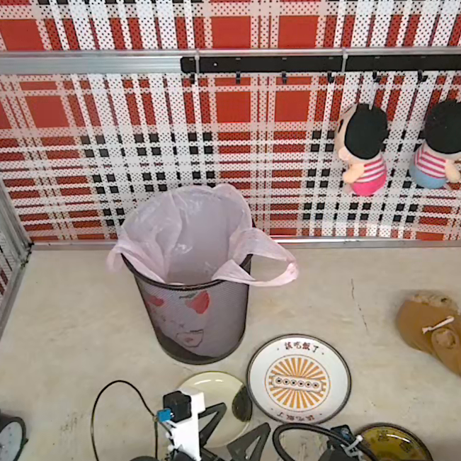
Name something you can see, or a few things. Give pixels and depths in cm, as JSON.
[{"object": "black mesh waste bin", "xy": [197, 321], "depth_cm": 90.6}, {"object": "blue striped hanging doll", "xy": [452, 129], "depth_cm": 93.4}, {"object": "pink striped hanging doll", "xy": [360, 142], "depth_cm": 97.1}]
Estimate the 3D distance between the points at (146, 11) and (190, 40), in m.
0.085
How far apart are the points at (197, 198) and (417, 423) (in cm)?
57.7
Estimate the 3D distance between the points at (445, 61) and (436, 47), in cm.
3.4
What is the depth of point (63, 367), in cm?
103.7
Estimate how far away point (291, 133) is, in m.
1.070
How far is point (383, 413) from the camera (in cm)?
96.3
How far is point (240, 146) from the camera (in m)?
1.093
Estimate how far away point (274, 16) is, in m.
0.877
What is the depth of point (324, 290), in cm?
116.7
